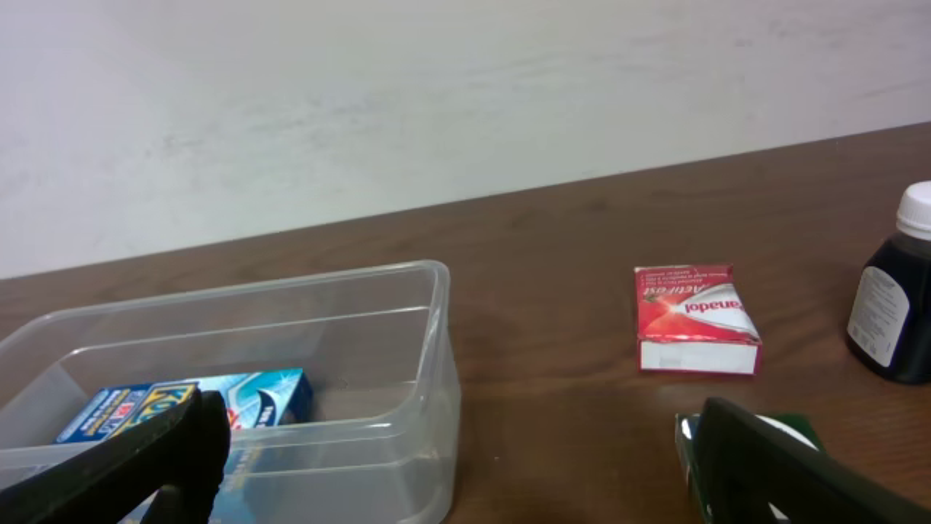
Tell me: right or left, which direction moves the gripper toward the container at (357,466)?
left
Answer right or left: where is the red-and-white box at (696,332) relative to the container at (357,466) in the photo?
right
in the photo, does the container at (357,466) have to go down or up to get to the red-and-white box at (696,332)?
up
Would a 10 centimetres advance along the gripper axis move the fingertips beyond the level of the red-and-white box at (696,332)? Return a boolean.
False
